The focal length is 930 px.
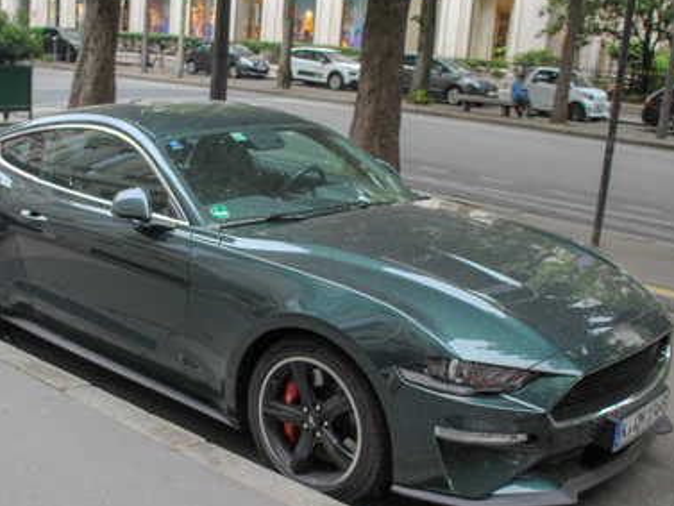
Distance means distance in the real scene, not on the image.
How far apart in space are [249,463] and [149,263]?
1137 mm

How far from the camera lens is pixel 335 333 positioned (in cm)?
359

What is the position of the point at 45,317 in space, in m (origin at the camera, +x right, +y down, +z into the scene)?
(-1.58, 0.35, 4.96)

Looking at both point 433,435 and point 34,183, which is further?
point 34,183

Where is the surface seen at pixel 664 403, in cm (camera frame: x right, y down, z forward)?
(141, 65, 409)

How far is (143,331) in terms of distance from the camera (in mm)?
4380

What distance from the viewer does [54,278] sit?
484 centimetres

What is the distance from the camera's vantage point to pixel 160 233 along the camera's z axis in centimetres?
430

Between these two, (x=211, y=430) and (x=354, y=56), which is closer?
(x=211, y=430)

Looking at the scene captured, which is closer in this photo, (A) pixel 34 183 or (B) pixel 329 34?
(A) pixel 34 183

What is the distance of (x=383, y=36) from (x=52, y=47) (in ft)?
125

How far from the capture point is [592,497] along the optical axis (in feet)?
13.4

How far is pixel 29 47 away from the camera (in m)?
16.0

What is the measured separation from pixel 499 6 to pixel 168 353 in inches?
1690

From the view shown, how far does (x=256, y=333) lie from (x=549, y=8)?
3963cm

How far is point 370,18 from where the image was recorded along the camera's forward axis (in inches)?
393

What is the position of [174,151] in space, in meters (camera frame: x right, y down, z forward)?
(-0.79, -0.49, 4.53)

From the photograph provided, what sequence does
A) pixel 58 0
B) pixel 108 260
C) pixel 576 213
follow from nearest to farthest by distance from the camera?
1. pixel 108 260
2. pixel 576 213
3. pixel 58 0

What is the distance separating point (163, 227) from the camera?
4.29 m

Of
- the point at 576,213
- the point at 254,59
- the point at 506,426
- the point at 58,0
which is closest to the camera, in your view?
the point at 506,426

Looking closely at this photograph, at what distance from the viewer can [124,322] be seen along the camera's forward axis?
14.7ft

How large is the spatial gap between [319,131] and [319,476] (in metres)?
2.21

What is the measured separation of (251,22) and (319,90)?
1931 cm
